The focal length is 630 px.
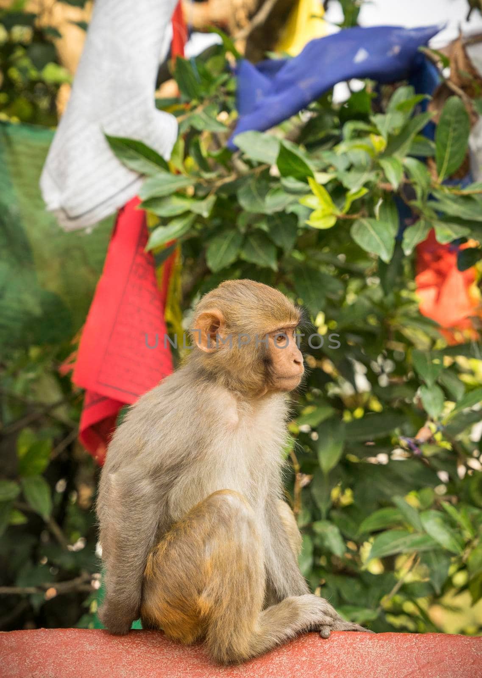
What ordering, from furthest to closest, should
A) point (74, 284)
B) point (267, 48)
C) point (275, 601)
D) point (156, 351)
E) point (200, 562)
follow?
point (267, 48) > point (74, 284) > point (156, 351) > point (275, 601) > point (200, 562)

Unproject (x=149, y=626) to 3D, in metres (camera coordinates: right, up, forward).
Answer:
(-0.33, -1.02, 2.25)

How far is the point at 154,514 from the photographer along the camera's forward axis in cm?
206

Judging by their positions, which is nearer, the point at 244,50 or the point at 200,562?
the point at 200,562

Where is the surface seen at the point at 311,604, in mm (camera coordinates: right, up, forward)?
(243, -911, 2176)

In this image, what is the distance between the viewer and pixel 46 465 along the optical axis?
399 cm

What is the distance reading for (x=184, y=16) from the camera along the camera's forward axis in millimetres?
3965

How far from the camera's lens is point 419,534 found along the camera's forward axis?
8.86ft

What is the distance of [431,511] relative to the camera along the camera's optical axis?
2.74m

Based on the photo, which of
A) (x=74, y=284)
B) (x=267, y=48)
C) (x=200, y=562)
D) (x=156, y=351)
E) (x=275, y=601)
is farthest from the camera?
(x=267, y=48)

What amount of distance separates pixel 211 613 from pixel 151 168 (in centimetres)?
191

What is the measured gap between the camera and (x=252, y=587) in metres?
1.95

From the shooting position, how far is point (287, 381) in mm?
2176

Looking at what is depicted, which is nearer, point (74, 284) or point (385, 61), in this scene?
point (385, 61)

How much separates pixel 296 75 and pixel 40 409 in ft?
8.69

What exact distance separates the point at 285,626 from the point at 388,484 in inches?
48.2

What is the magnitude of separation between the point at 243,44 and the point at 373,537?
3.67 m

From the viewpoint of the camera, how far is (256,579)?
6.40 ft

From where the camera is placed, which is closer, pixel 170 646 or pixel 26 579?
pixel 170 646

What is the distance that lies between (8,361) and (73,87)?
2.02 m

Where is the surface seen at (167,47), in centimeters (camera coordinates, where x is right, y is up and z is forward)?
(-39, 156, 338)

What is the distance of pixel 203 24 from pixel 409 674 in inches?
178

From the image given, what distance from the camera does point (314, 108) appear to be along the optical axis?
11.0 ft
